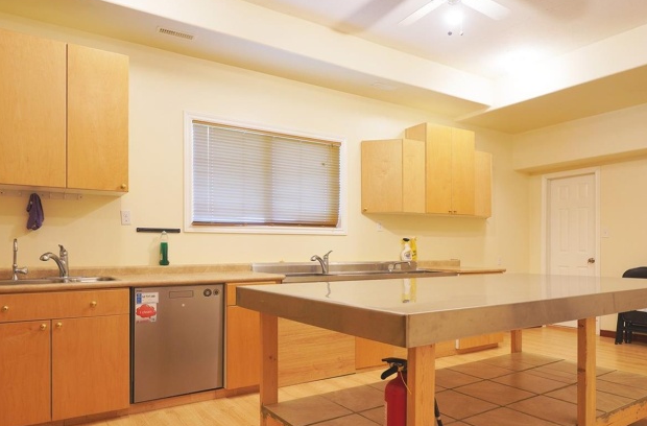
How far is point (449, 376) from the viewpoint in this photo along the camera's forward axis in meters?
2.61

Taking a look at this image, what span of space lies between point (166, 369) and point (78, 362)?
52cm

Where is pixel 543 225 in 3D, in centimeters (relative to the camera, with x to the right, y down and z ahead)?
(297, 17, 612)

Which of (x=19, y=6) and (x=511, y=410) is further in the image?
(x=19, y=6)

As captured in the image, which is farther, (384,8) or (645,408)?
(384,8)

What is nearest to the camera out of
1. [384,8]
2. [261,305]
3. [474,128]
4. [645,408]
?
[261,305]

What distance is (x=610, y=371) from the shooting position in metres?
2.75

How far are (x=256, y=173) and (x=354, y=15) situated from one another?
1550 millimetres

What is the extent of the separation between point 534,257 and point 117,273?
207 inches

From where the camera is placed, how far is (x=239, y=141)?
400 cm

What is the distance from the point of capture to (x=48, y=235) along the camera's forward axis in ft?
10.2

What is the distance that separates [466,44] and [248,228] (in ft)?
8.54

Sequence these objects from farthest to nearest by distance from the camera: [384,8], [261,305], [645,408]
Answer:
[384,8], [645,408], [261,305]

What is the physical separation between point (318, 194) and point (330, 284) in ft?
7.57

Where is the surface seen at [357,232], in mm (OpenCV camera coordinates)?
(349, 202, 4644)

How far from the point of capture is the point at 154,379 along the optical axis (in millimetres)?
2857

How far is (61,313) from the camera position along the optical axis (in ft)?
8.38

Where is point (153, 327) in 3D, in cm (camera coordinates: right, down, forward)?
(-108, 73, 286)

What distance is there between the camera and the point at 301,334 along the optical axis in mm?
3411

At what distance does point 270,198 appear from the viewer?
4151 millimetres

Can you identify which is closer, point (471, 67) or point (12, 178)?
point (12, 178)

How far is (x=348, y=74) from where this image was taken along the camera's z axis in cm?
414

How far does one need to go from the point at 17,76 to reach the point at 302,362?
2.65 metres
